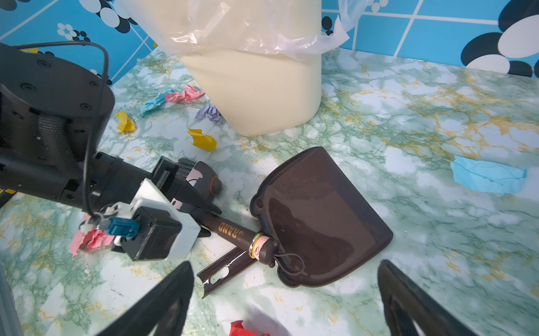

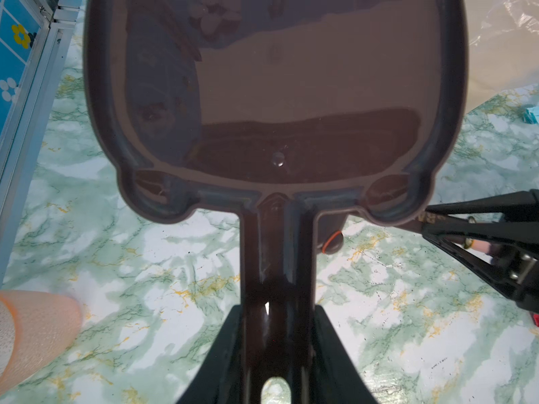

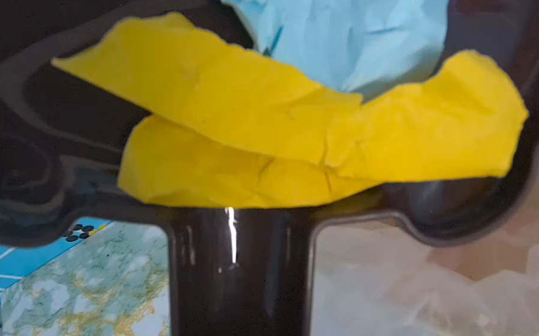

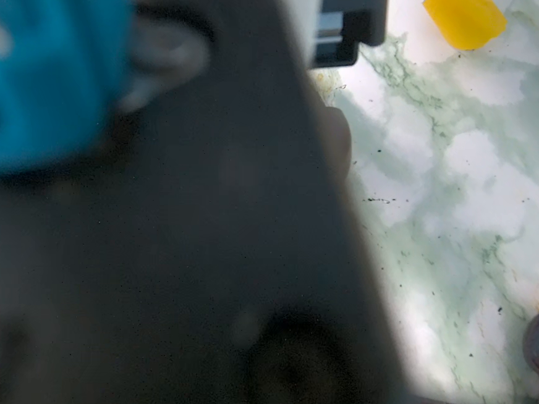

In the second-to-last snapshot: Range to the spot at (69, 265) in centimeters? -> It's roughly 48.4 centimeters from the lens.
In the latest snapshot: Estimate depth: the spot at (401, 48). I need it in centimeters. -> It's 27.1 centimeters away.
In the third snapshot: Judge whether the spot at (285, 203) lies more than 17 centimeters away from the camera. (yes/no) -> No
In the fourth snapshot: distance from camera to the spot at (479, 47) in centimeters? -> Roughly 25.8 centimeters.
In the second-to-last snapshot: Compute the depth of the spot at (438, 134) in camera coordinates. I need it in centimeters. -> Looks like 8.0 centimeters.
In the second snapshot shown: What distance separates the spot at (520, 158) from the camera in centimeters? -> It's about 42.7 centimeters away.
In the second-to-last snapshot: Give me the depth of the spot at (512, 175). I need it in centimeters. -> That's 8.9 centimeters.
